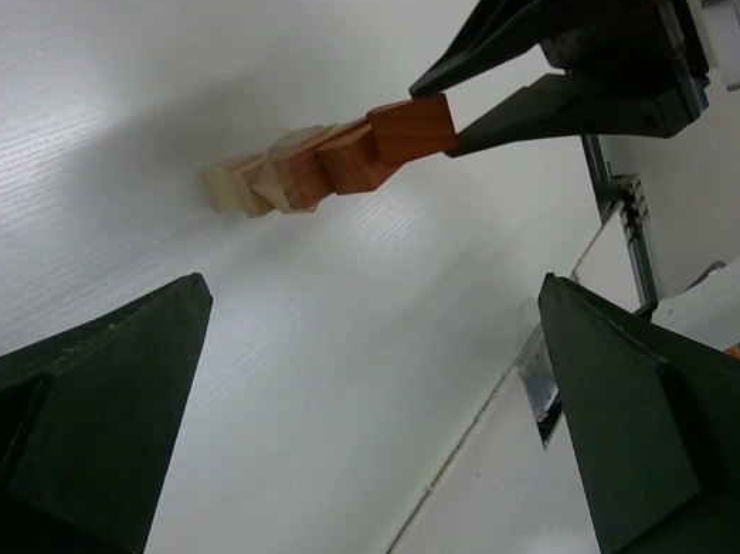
How far is the reddish-brown rectangular block seen at <411, 129> from me, looking through this camera? (Unit: centimetres) Leave out the unit.
=> 29.3
What's the grasp width for the reddish-brown rectangular block seen at <411, 129>? (Unit: centimetres) Leave out the unit.
=> 4.1
